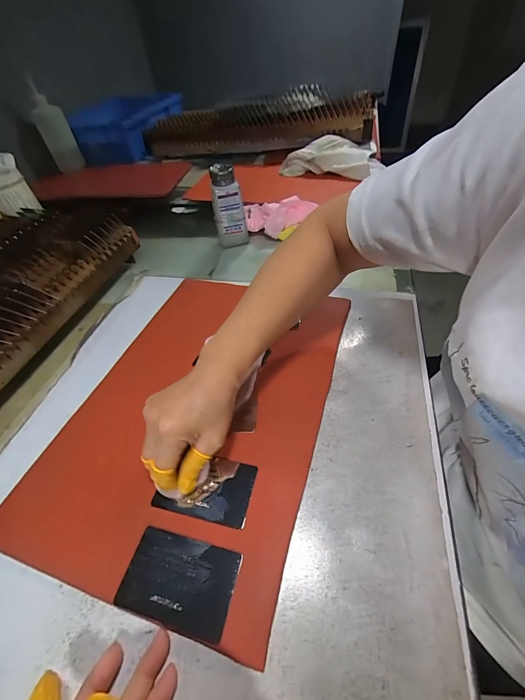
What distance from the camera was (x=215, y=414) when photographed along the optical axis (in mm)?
267

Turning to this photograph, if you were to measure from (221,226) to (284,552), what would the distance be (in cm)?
49.8

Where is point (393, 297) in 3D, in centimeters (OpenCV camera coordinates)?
(18.6, -7.5, 44.8)

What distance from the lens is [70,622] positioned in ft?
0.760

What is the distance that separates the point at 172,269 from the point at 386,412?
16.89 inches

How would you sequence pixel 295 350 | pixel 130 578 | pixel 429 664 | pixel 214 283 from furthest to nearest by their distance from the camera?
1. pixel 214 283
2. pixel 295 350
3. pixel 130 578
4. pixel 429 664

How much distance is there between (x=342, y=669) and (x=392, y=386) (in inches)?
9.42

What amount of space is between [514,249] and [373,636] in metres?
0.262

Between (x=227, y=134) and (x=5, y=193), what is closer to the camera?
(x=5, y=193)

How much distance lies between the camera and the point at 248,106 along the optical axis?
2.570 ft

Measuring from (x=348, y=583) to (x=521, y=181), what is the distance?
281mm

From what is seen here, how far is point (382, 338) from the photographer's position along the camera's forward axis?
0.398 metres

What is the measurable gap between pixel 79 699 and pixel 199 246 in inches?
22.86

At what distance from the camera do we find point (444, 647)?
20.5cm

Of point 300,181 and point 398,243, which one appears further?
point 300,181

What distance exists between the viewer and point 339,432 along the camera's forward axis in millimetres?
314

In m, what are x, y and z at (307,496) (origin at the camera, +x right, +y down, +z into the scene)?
(0.040, 0.128, 0.276)

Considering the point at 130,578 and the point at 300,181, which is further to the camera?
the point at 300,181

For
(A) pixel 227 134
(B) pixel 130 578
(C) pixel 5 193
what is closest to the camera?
(B) pixel 130 578

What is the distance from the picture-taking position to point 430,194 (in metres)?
0.217

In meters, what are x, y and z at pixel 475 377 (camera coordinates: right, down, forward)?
(0.133, 0.017, 0.196)

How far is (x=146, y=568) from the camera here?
0.242 m

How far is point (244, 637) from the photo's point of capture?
0.212 m
